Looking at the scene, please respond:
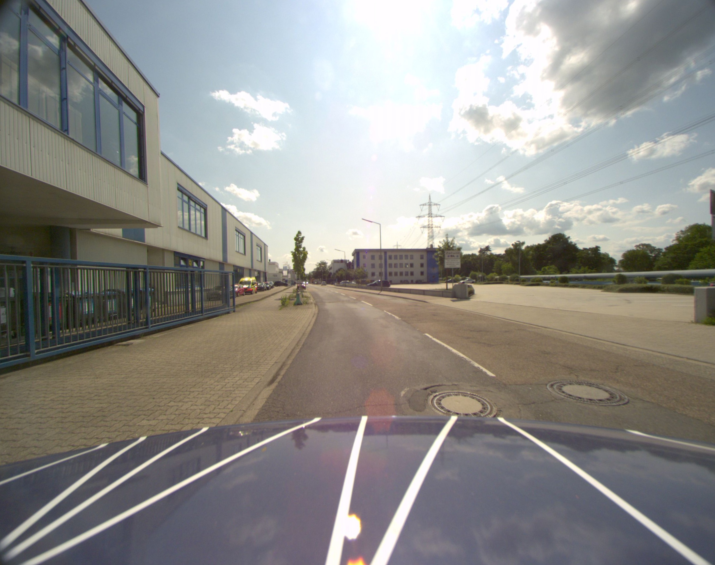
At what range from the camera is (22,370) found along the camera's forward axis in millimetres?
4910

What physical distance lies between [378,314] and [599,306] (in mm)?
9711

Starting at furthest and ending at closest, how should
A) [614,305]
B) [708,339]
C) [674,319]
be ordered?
[614,305] → [674,319] → [708,339]

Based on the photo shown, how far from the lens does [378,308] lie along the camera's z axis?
14593mm

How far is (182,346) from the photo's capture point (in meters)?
7.14

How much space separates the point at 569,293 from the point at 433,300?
41.2ft

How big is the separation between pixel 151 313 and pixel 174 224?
1496cm

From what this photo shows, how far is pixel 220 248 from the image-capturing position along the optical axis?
99.1 ft

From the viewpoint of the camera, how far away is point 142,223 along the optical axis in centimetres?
1187

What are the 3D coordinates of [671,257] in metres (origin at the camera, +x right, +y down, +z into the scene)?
(78.88, -6.33, 63.95)

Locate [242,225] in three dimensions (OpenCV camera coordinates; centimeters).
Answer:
(-1718, -848, 4040)

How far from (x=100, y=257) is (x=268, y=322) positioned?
9.72 m

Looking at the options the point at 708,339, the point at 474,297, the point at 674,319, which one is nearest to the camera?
the point at 708,339

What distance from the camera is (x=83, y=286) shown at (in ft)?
20.9

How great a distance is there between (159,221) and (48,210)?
11.6 ft

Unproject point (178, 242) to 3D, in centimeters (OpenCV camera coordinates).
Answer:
(-1352, -301, 2056)

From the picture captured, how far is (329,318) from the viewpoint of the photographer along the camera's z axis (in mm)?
11949

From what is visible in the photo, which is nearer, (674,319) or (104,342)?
(104,342)

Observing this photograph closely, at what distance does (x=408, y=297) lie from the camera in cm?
2011

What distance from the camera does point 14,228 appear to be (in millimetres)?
11181

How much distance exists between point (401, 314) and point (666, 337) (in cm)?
774

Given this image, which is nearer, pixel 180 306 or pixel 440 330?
pixel 440 330

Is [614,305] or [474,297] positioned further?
[474,297]
